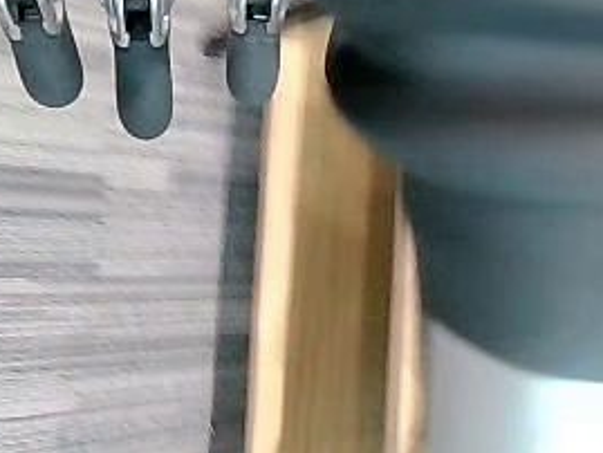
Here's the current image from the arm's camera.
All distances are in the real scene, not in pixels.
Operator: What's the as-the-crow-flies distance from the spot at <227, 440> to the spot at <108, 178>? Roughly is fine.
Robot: around 30cm
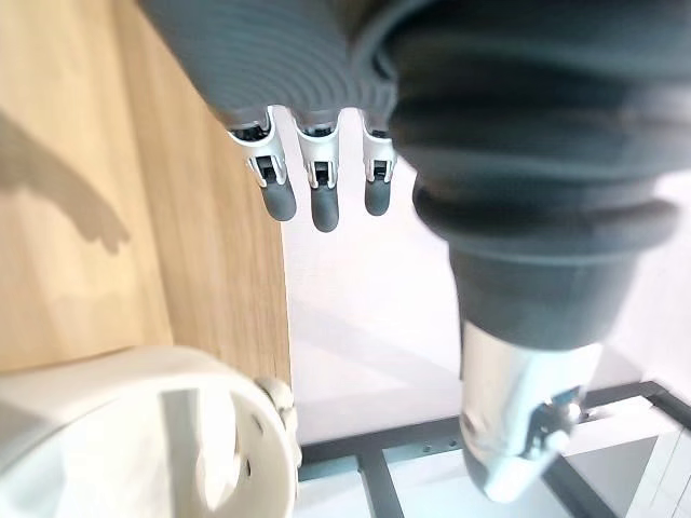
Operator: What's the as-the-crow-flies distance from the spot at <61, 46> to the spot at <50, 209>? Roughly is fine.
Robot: around 5cm
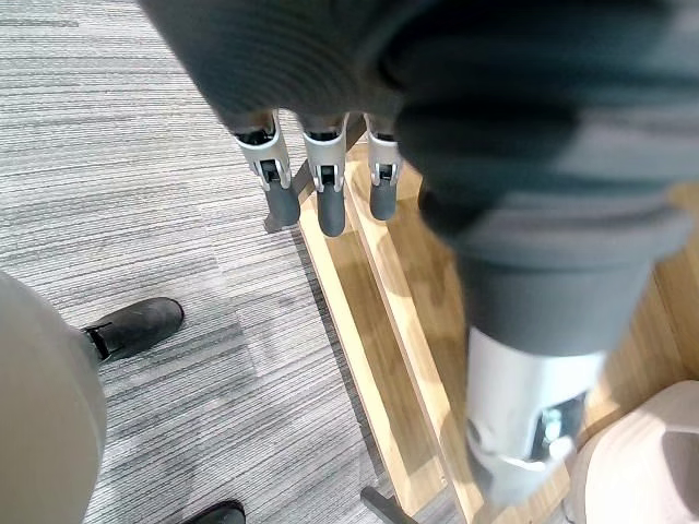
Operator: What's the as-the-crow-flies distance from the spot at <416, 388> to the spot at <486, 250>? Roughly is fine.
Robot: around 34cm
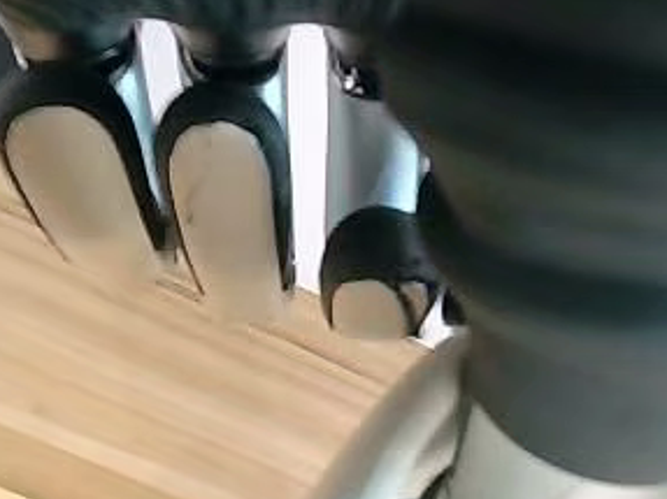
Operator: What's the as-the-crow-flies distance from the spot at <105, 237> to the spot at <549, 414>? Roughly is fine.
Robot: around 6cm
